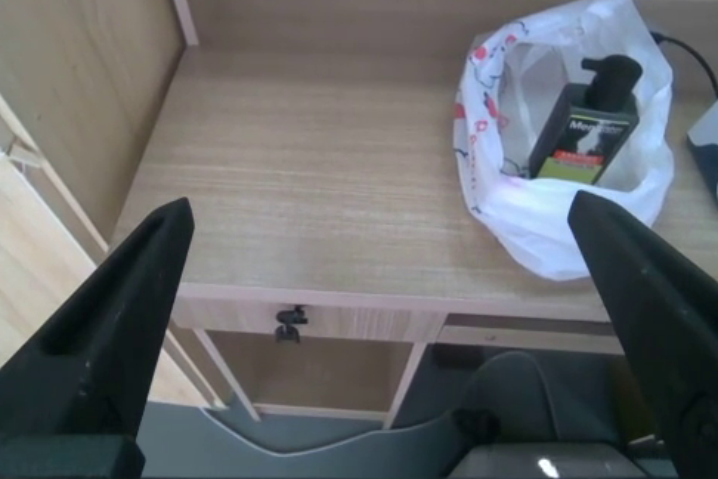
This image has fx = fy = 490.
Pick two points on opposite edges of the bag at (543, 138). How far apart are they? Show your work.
Actual span ≈ 19.8 cm
Edges: (454, 140), (663, 136)
Span in the image = √((663 − 454)² + (140 − 136)²) = 209 px
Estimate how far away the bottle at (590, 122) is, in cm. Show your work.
Actual span ≈ 6.4 cm
Edges: (556, 105), (625, 139)
Span in the image = √((625 − 556)² + (139 − 105)²) = 77 px
Distance = focal length × actual span ÷ span in the image = 490 × 6.4 ÷ 77 = 40.7 cm
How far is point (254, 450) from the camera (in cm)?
100.0
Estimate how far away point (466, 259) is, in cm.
43.2
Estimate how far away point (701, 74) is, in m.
0.577
